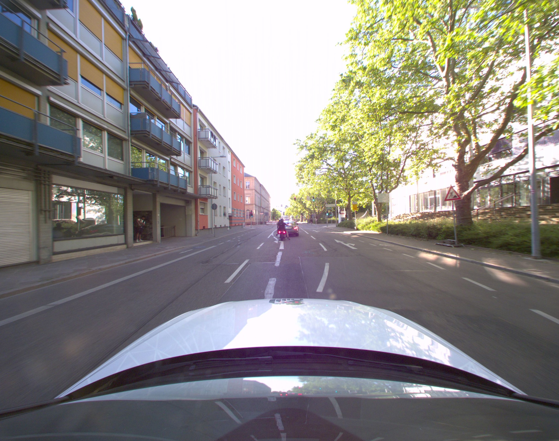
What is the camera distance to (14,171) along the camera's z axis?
6695 mm

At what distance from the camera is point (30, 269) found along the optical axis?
680cm

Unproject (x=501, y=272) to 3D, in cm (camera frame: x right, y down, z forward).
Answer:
(623, 151, 597)

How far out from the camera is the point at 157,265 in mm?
7817

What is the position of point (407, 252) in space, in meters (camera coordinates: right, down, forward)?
(5.70, 1.50, 9.59)

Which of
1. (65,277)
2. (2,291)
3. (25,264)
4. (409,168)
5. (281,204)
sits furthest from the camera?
(281,204)

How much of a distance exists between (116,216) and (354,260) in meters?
12.5

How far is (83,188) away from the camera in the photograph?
30.1 ft

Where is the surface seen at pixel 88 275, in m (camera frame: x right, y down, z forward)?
(-6.09, 1.74, 6.54)

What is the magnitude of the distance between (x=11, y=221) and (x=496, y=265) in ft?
51.3

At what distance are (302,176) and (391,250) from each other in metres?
23.7

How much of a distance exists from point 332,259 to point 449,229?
7.98m

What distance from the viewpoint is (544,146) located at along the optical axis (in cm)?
1735

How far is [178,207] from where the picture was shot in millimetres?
19577

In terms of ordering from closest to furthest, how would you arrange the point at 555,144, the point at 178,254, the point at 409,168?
1. the point at 178,254
2. the point at 409,168
3. the point at 555,144

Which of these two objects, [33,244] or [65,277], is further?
[33,244]

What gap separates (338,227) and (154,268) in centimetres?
2892

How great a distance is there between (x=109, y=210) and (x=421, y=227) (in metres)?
18.8

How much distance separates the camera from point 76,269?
6860 millimetres

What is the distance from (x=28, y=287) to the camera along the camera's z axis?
17.0 feet

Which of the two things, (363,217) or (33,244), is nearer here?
(33,244)

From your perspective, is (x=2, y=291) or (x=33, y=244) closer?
(x=2, y=291)

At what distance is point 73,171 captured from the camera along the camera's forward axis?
28.2 feet
